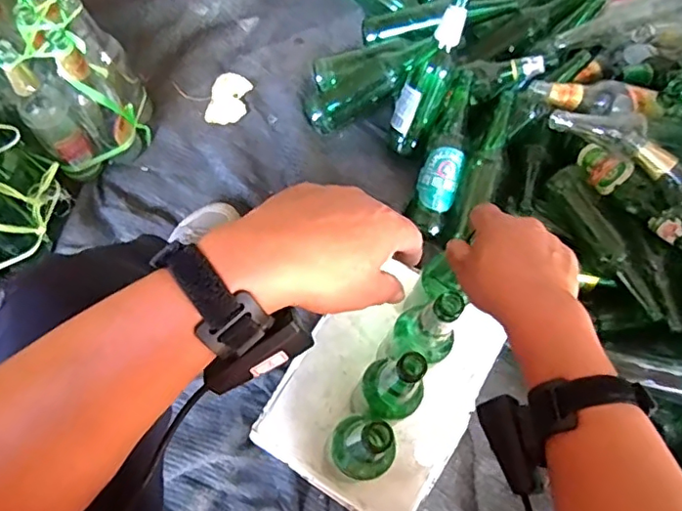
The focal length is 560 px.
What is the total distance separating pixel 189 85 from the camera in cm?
101.1

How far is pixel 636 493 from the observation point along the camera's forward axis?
0.31 meters

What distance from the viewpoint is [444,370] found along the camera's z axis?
73.1 cm

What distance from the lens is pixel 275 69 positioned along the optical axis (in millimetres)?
1045

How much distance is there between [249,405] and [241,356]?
0.49 meters

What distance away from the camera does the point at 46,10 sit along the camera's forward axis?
2.539ft

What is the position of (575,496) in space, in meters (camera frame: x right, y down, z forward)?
(0.141, 0.146, 0.335)

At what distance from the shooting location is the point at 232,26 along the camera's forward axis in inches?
41.71

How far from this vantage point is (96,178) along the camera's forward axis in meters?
0.94

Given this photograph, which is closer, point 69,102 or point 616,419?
point 616,419

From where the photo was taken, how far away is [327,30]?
3.521ft

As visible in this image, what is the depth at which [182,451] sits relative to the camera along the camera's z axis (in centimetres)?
76.7

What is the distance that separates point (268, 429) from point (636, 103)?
2.328 feet

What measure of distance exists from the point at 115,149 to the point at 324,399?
0.53 metres

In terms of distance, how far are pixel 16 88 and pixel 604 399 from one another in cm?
78.9

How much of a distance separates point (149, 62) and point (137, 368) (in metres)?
0.86

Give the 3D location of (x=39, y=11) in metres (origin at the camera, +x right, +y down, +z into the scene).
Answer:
(-0.415, -0.334, 0.766)

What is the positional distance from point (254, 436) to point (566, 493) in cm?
44.9

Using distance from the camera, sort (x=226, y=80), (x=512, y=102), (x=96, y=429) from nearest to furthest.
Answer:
(x=96, y=429) → (x=512, y=102) → (x=226, y=80)

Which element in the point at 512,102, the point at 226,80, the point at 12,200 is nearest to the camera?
the point at 12,200

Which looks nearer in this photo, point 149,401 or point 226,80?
point 149,401

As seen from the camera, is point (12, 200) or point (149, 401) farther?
point (12, 200)

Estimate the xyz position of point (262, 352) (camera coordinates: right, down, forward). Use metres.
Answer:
(-0.049, 0.060, 0.338)
